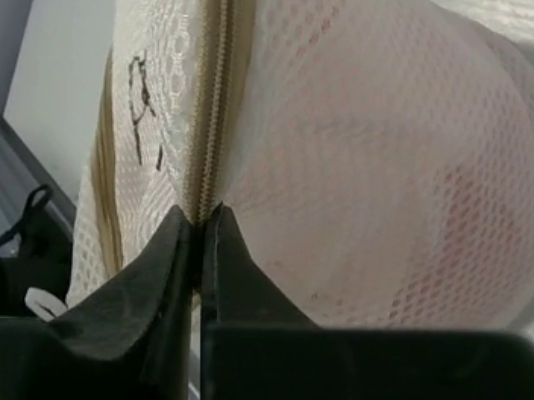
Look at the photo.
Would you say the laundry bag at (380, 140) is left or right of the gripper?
right

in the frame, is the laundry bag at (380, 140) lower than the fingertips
no

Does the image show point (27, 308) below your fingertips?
yes

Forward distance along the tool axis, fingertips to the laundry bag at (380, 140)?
0.023 m

